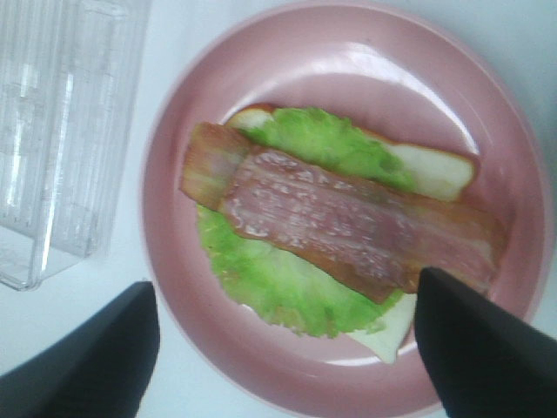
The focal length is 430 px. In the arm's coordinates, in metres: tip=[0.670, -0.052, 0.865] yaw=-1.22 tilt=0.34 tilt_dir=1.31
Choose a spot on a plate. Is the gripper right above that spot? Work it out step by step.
Plate: pixel (364, 61)
Spot straight below the gripper: (327, 226)
Offset right in the image ~ 0.011 m
Offset up in the image ~ 0.080 m
Image right, in the arm's axes = (cos(yaw), sin(yaw)) = (cos(-1.22), sin(-1.22)) = (0.344, -0.939)
Image up, in the arm's axes = (-sin(yaw), cos(yaw)) = (0.939, 0.344)
Move = offset right * image right + offset up * image up = 0.011 * (0.344, -0.939) + 0.080 * (0.939, 0.344) = (0.079, 0.017) m
Goal = tip + move = (0.670, -0.052) + (0.079, 0.017) = (0.749, -0.035) m
Distance to move = sqrt(0.079**2 + 0.017**2) = 0.081 m
Lined up (within 0.02 m)? 0.081 >= 0.02, so no
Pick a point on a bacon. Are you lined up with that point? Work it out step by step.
Bacon: pixel (372, 234)
Spot straight below the gripper: (327, 226)
Offset right in the image ~ 0.021 m
Offset up in the image ~ -0.003 m
Image right, in the arm's axes = (cos(yaw), sin(yaw)) = (cos(-1.22), sin(-1.22)) = (0.344, -0.939)
Image up, in the arm's axes = (-sin(yaw), cos(yaw)) = (0.939, 0.344)
Move = offset right * image right + offset up * image up = 0.021 * (0.344, -0.939) + (-0.003) * (0.939, 0.344) = (0.004, -0.021) m
Goal = tip + move = (0.670, -0.052) + (0.004, -0.021) = (0.674, -0.073) m
Distance to move = sqrt(0.004**2 + (-0.021)**2) = 0.021 m
Lined up (within 0.02 m)? 0.021 >= 0.02, so no
